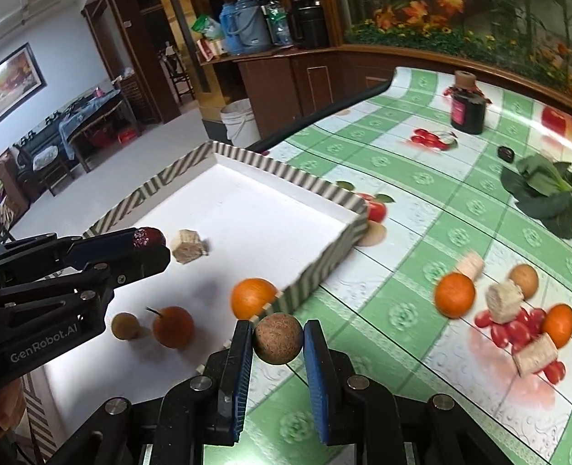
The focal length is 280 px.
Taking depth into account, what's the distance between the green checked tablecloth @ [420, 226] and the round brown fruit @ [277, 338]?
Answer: 18.6 centimeters
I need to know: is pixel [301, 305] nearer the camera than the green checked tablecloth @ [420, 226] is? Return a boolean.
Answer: True
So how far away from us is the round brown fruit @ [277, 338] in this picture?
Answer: 10.7 centimeters
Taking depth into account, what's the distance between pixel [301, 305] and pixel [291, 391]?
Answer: 6.5 centimeters
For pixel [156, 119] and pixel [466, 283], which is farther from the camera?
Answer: Pixel [156, 119]
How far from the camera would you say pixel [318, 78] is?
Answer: 127.3 centimeters
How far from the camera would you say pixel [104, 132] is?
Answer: 309.3 centimeters
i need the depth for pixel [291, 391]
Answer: 15.7 centimeters
